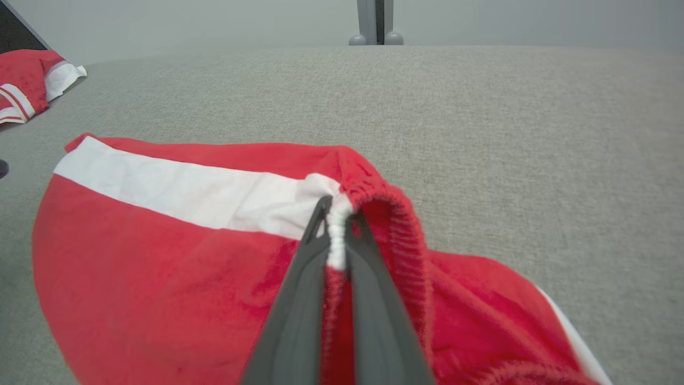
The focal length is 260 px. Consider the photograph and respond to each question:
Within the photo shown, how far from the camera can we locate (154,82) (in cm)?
31.0

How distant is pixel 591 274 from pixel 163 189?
0.253 metres

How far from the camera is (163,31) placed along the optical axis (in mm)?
636

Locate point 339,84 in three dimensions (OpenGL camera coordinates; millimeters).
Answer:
(-2, 98, -245)

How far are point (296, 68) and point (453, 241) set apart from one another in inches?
9.30

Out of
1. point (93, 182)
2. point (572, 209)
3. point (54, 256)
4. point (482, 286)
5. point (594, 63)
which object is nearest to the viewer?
point (482, 286)

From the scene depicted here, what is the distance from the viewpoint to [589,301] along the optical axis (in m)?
0.114

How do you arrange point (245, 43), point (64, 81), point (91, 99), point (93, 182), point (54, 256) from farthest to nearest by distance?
point (245, 43) > point (64, 81) > point (91, 99) > point (93, 182) > point (54, 256)

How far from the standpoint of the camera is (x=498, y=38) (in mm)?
494

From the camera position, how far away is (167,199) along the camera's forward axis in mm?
173

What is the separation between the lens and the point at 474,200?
0.151 metres

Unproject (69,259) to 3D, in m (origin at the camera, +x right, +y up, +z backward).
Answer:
(-0.176, -0.046, -0.161)

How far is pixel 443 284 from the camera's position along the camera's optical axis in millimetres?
109

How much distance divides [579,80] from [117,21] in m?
0.943

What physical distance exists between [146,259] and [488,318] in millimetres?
180

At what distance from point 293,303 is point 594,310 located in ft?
0.454

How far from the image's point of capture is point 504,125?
0.601 feet

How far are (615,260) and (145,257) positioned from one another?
25.3 cm

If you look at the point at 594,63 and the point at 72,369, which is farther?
the point at 594,63

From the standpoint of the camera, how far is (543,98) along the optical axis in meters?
0.198

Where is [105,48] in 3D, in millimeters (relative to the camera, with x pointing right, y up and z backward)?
(-672, 401, -713)

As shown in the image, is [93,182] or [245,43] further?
[245,43]

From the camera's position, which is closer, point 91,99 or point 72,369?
point 72,369
